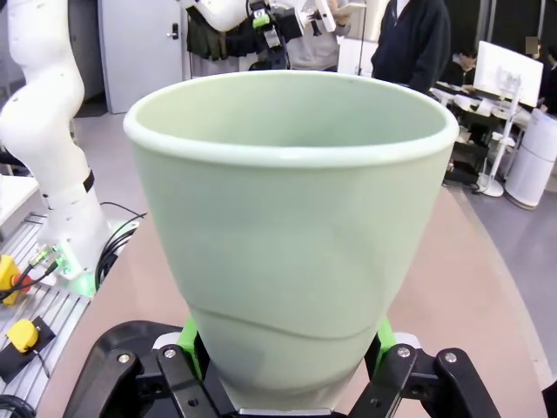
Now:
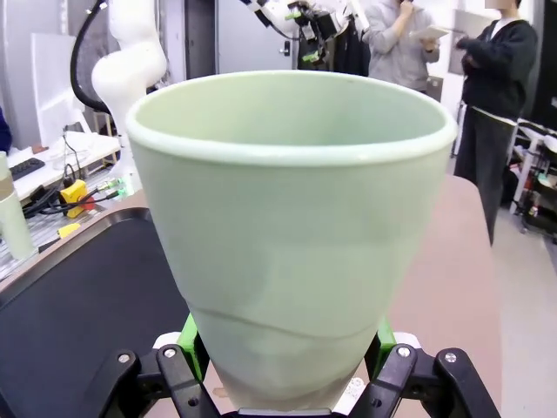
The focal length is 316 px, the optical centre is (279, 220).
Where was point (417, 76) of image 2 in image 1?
[329, 51]
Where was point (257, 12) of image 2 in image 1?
[189, 8]
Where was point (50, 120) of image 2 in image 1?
out of view
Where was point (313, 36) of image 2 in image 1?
[279, 42]
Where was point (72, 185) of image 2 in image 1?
[1, 266]
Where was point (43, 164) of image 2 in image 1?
out of view
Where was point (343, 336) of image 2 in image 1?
on the gripper
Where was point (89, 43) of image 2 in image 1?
out of view
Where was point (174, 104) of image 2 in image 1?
on the gripper
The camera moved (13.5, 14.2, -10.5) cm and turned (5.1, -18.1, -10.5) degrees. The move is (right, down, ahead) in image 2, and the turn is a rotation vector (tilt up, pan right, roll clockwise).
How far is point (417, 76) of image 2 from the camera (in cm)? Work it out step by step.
In image 1: (329, 51)
Lens distortion: too large to triangulate
Estimated depth: about 166.9 cm
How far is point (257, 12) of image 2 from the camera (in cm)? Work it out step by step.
In image 1: (189, 8)
Lens distortion: too large to triangulate
Estimated depth: about 71.3 cm
